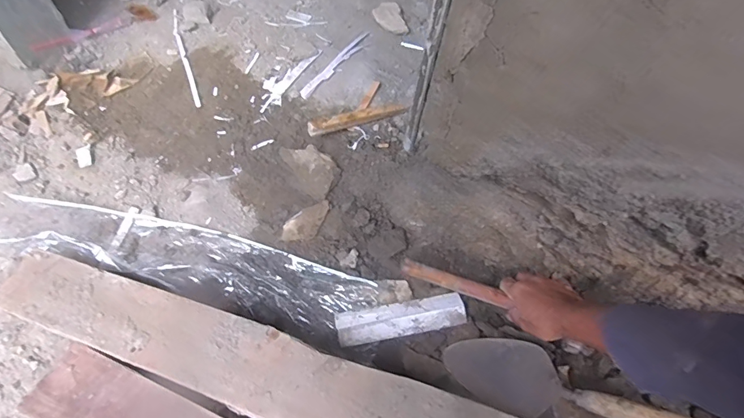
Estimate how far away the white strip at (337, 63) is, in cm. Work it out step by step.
Endpoints: (300, 96), (369, 33)
True size ≈ 22.3 cm
Size in the image = √((369 − 300)² + (96 − 33)²) = 93 px
Focal length ≈ 410 px
Distance = focal length × true size ÷ size in the image = 410 × 22.3 ÷ 93 = 98.3 cm
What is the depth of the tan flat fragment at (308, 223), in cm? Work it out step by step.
Endpoints: (280, 240), (329, 204)
True size ≈ 11.7 cm
Size in the image = √((329 − 280)² + (240 − 204)²) = 61 px
Distance = focal length × true size ÷ size in the image = 410 × 11.7 ÷ 61 = 78.6 cm
